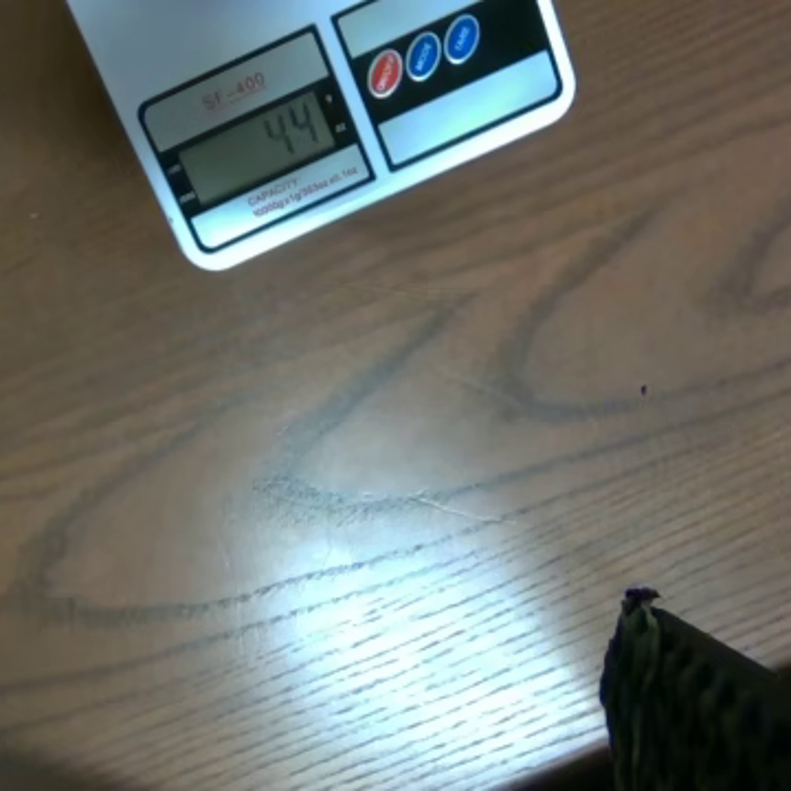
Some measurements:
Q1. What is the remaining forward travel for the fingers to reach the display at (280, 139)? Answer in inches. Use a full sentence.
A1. Along the gripper's pointing direction, the display at (280, 139) lies ahead of the fingertips by 7.6in.

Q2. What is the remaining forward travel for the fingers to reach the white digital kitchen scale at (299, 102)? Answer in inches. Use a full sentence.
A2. Along the gripper's pointing direction, the white digital kitchen scale at (299, 102) lies ahead of the fingertips by 7.7in.

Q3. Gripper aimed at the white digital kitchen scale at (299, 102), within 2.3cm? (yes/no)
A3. No

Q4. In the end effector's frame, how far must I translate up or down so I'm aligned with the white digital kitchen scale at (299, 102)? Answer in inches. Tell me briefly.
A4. Shift 2.2in up.

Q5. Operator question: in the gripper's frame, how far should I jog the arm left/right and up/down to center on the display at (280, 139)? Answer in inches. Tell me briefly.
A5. Move the gripper 0.2in left and 1.7in up.

